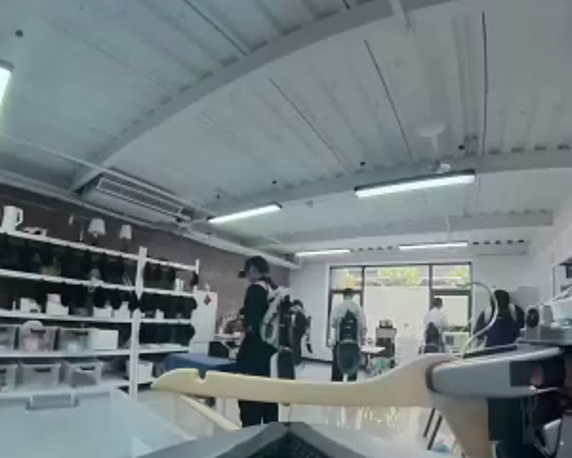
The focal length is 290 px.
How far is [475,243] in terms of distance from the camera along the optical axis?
476.5cm

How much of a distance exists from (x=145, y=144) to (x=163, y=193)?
1074mm

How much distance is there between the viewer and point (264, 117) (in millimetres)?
2552

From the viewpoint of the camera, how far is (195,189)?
4.093m

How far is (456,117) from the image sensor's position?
89.60 inches

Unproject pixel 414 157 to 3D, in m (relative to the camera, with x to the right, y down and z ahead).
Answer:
(1.380, -0.800, 2.980)

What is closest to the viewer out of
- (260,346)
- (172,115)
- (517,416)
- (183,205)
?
(517,416)

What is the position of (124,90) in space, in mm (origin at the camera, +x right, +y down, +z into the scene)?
(-1309, -1186, 2135)

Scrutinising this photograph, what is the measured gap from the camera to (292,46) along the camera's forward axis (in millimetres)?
1670

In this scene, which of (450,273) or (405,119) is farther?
(450,273)

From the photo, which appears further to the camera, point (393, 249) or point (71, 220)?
point (393, 249)

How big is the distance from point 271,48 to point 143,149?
1982 millimetres

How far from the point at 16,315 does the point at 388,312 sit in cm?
548.3

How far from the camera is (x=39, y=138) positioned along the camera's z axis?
2.595m

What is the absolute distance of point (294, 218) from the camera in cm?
492.7

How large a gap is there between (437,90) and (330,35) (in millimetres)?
1035

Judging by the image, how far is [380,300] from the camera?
4987 millimetres
